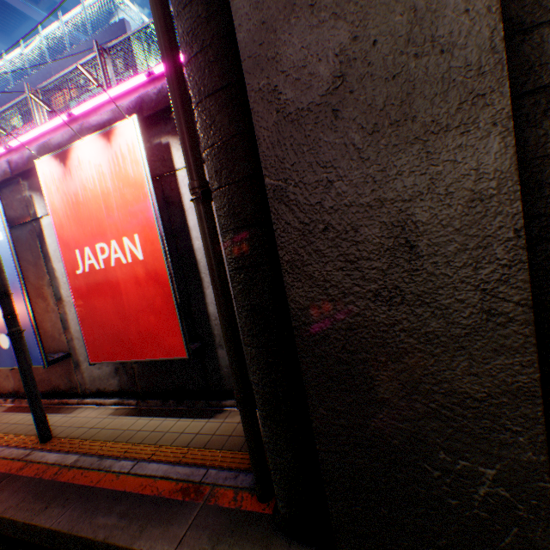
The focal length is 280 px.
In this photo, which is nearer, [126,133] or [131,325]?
[126,133]

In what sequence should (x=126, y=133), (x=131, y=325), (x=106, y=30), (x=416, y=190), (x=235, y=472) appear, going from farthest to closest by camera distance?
1. (x=106, y=30)
2. (x=131, y=325)
3. (x=126, y=133)
4. (x=235, y=472)
5. (x=416, y=190)

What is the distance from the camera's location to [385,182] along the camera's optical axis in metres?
1.80

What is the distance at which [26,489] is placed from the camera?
4.45m

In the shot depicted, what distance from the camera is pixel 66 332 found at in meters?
7.12

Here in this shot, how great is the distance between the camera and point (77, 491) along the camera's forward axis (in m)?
4.17

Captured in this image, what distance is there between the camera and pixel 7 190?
6.95 m

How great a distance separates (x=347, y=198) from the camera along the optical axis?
1.89 m

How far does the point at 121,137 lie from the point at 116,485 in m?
5.65

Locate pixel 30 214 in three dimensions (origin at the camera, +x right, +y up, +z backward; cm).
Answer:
(-606, 150, -682)

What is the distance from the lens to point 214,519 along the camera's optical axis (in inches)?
130

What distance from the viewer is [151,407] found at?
6289 mm

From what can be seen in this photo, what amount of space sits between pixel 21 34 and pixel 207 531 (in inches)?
1927

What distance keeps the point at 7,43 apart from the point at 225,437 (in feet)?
157

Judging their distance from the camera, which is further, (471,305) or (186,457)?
(186,457)

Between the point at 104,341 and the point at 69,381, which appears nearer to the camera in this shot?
the point at 104,341

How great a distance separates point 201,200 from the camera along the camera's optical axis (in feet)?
10.0

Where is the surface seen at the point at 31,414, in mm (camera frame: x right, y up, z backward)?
(-6357, -3644, -7176)

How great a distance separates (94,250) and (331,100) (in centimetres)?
544

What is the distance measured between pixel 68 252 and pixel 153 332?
2.53 meters

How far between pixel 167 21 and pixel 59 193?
14.0ft

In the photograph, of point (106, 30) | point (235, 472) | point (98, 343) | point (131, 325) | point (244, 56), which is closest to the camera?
point (244, 56)

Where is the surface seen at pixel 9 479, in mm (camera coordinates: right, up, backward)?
(-4632, -3554, -4789)
